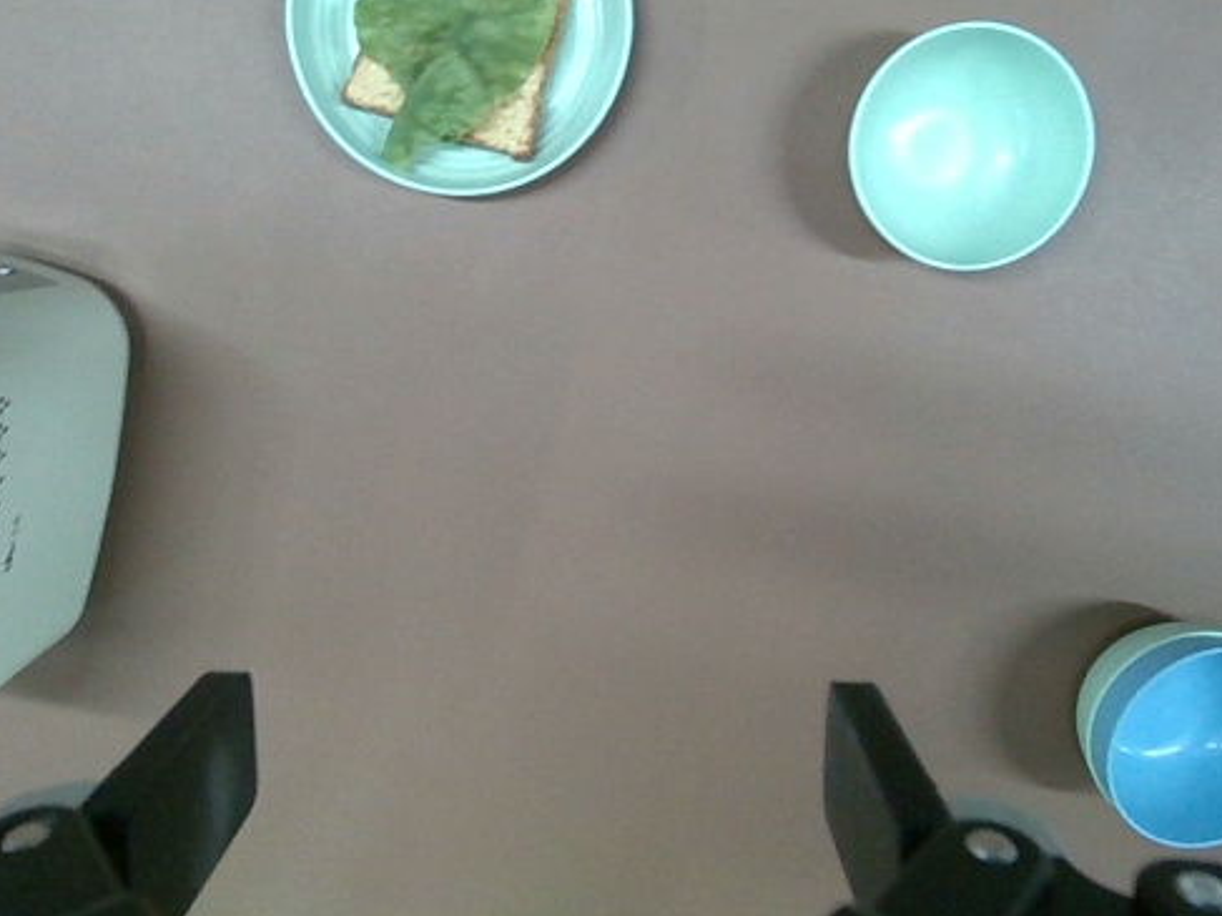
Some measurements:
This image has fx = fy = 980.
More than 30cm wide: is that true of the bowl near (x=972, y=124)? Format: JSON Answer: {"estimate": false}
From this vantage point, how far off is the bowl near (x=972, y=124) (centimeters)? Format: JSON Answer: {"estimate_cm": 57.5}
